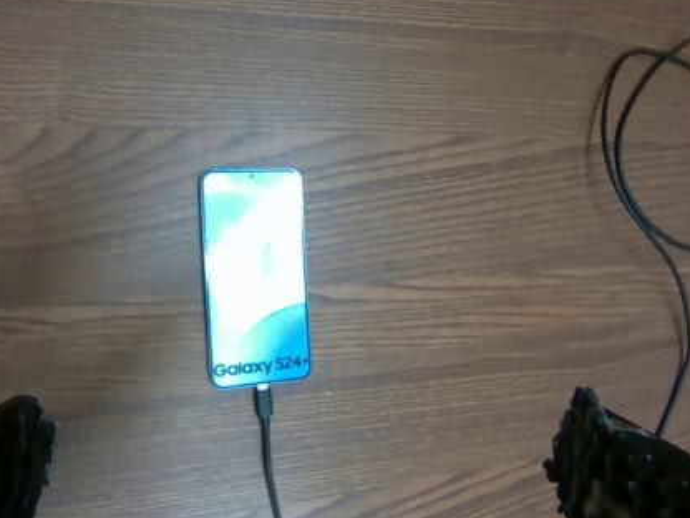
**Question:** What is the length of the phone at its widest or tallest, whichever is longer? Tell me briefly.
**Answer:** I'd say 156 mm.

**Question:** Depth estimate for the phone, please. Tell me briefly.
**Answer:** Close to 399 mm.

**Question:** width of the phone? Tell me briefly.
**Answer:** That'd be about 74 mm.

